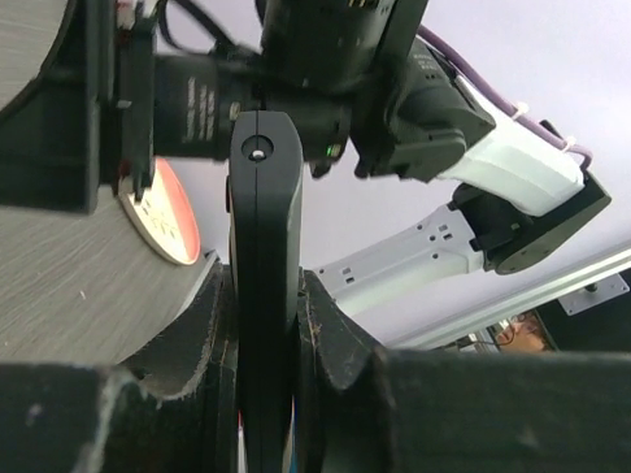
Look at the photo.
the point at (466, 469) depth estimate - 1.2 in
the point at (265, 383) distance from lens - 4.0 in
viewer distance to the point at (466, 51) - 30.5 in
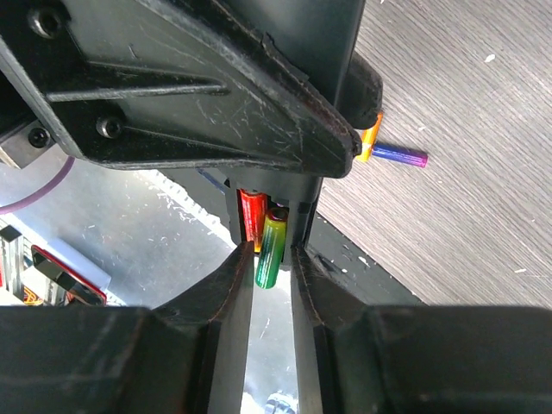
the point at (222, 20) depth estimate - 2.7 in
the point at (312, 204) distance from lens - 5.0 in
viewer distance to the point at (196, 294) - 3.4 in
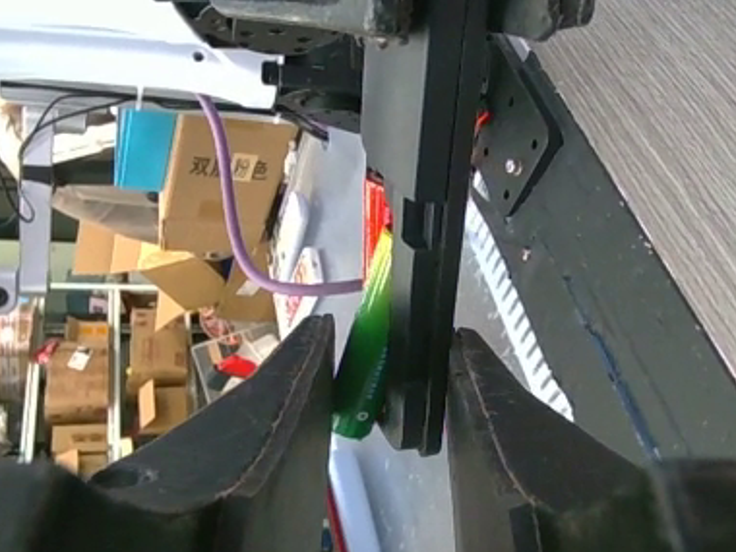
the point at (184, 88) depth estimate - 16.6 in
the point at (134, 279) distance from lens - 162.9 in
viewer distance to the point at (84, 215) - 62.2 in
